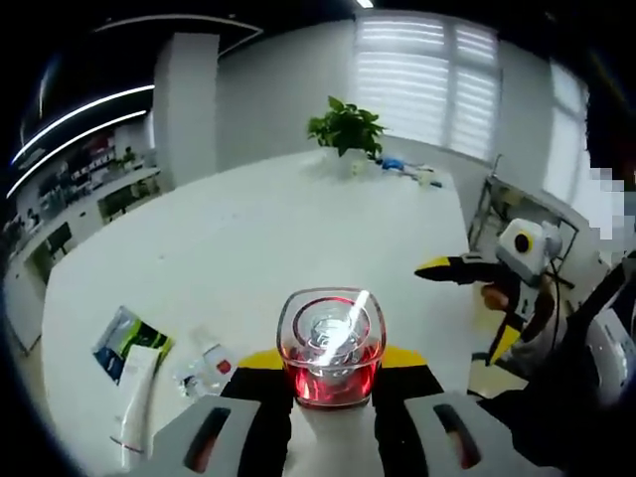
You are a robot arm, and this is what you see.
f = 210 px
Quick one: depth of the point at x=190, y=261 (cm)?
About 36.0 cm from the camera.
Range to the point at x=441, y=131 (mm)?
1702 mm or so.
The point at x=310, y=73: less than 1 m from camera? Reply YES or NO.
NO.
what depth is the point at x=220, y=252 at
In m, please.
It's 0.391 m away.
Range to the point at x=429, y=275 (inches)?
9.5 in or so.
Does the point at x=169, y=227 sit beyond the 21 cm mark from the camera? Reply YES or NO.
YES.
